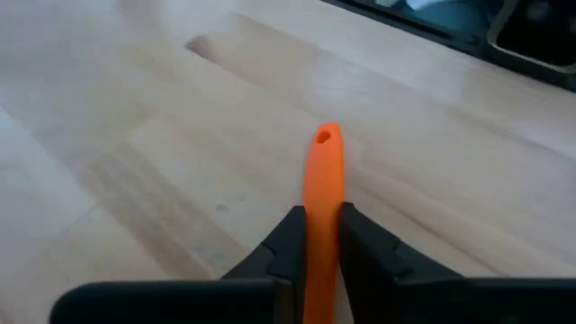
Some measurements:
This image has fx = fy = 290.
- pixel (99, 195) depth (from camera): 9.8 cm
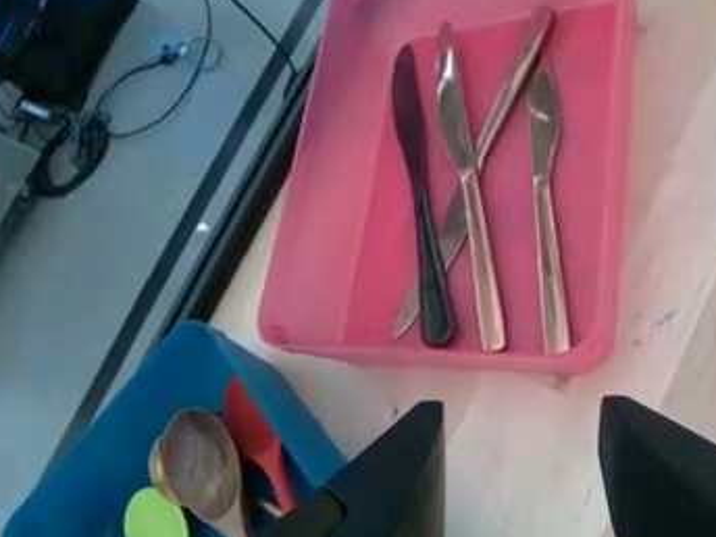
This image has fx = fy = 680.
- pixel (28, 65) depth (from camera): 228.6 cm
